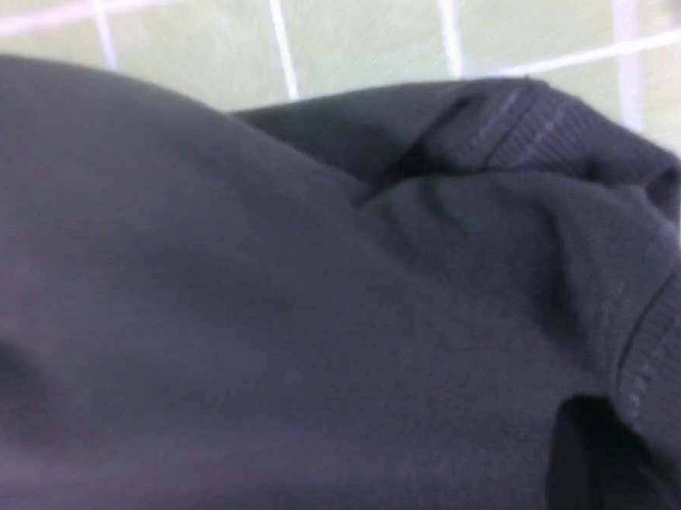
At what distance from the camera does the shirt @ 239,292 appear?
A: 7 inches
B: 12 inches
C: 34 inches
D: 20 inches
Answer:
A
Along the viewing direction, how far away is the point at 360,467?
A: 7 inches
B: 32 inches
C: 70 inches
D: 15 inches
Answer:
A
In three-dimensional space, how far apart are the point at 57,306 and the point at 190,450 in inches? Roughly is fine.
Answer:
2 inches.
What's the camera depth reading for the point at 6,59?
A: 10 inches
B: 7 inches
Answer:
B
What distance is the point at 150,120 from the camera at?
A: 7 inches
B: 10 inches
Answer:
A
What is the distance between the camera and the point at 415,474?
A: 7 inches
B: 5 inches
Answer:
A
